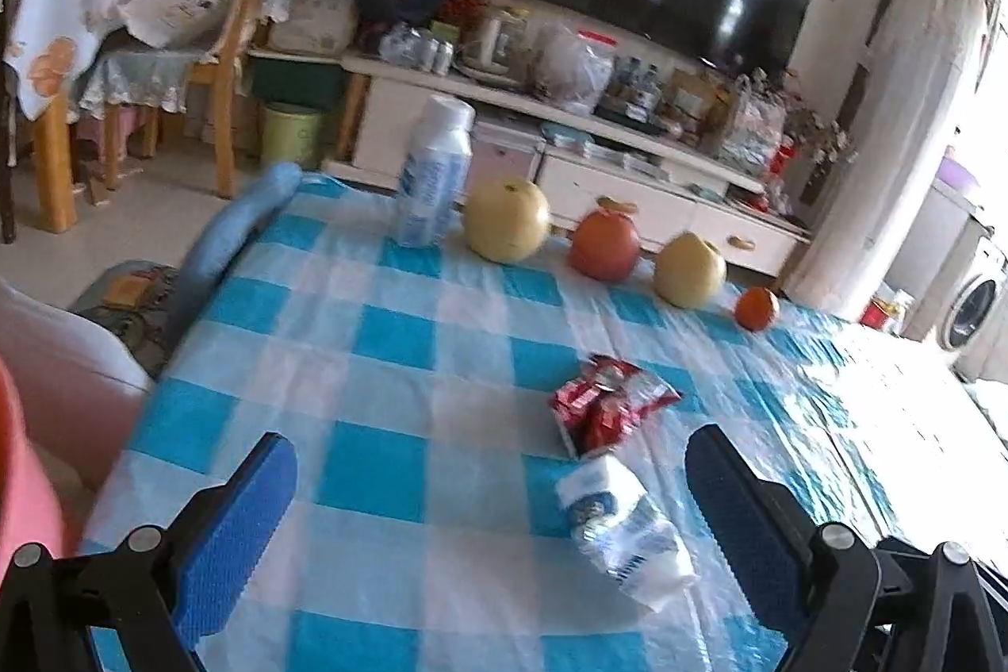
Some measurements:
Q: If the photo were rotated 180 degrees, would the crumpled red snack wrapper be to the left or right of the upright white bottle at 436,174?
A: left
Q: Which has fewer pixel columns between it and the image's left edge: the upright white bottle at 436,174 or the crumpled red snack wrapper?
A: the upright white bottle
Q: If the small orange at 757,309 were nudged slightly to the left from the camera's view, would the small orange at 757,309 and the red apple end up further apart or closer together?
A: closer together
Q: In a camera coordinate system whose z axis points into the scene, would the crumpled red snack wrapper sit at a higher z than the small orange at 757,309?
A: no
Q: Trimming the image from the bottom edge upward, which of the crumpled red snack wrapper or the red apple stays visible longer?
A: the red apple
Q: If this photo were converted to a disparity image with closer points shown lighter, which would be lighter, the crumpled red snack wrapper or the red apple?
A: the crumpled red snack wrapper
